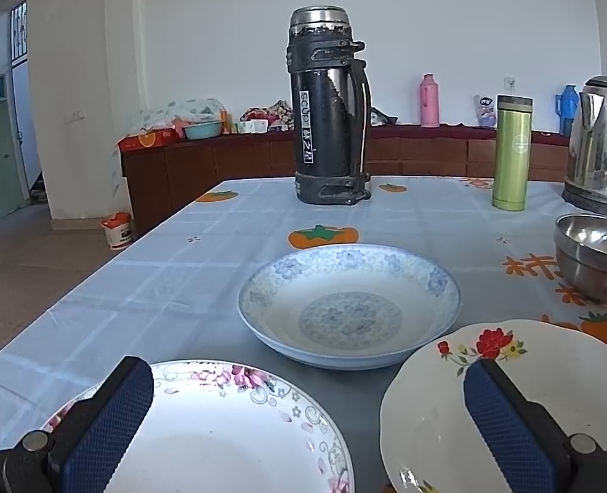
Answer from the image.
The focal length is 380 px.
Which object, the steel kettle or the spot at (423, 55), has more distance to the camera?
the spot at (423, 55)
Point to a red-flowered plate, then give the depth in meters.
(585, 387), 0.180 m
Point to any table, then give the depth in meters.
(180, 271), 0.420 m
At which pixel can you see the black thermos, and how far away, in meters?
(328, 108), 0.571 m
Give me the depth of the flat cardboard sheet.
no flat cardboard sheet visible
